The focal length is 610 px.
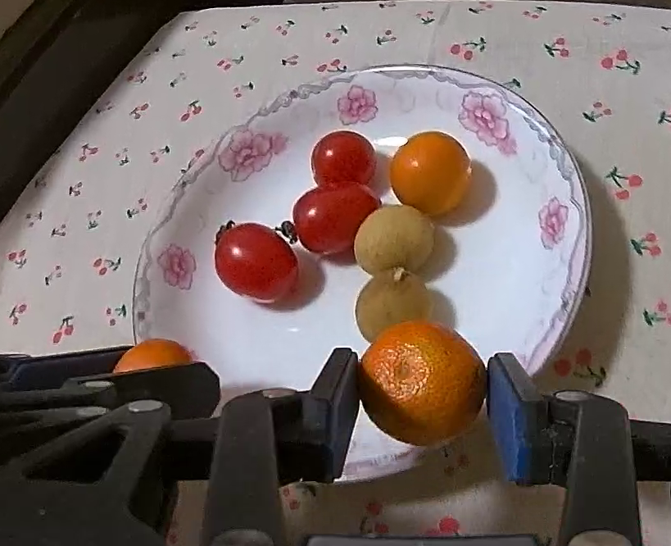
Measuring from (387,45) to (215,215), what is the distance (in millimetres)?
140

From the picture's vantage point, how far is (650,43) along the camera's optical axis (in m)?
0.252

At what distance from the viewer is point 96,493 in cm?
6.8

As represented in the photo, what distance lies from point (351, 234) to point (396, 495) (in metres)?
0.102

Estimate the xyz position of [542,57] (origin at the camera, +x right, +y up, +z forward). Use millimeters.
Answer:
(101, 106, 277)

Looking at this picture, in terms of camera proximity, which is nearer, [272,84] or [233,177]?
[233,177]

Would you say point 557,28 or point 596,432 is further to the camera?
point 557,28

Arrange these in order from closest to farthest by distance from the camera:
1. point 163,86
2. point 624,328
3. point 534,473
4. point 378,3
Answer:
point 534,473
point 624,328
point 378,3
point 163,86

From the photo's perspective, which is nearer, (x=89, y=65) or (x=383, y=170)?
(x=383, y=170)

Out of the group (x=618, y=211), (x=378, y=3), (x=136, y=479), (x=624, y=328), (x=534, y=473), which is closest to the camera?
(x=136, y=479)

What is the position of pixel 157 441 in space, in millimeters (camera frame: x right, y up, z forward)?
(-26, -25, 85)

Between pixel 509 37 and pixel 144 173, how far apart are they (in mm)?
219

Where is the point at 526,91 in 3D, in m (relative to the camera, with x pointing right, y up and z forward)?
(0.091, 0.087, 0.274)

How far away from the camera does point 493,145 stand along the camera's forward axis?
244 millimetres

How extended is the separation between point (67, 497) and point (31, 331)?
280 mm

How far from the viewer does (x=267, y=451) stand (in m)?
0.083

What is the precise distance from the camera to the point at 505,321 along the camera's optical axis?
21.1 cm

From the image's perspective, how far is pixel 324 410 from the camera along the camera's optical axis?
108 millimetres

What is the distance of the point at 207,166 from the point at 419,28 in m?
0.143

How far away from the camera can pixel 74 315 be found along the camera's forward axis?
0.304 m

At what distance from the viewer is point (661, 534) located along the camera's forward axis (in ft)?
0.488

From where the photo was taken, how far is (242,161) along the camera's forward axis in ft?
0.935

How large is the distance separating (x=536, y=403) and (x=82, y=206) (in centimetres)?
31.6
